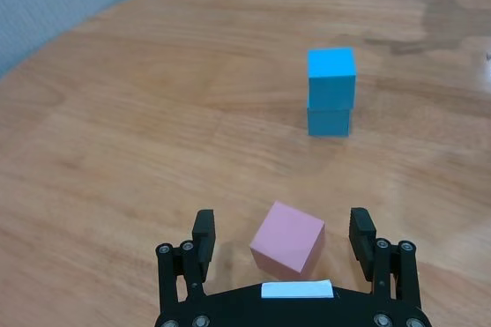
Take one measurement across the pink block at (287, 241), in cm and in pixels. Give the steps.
True size ≈ 3.9 cm
Opposite edges: (273, 275), (302, 211)
Size in the image = √((302 − 273)² + (275 − 211)²) = 70 px
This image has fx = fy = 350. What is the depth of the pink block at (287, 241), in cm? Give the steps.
Depth = focal length × true size / size in the image = 350 × 3.9 / 70 = 19.5 cm
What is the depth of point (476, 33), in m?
0.320
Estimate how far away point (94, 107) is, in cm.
32.5
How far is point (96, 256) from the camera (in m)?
0.221
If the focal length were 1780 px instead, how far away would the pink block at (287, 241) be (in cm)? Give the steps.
Depth = focal length × true size / size in the image = 1780 × 3.9 / 70 = 99.2 cm
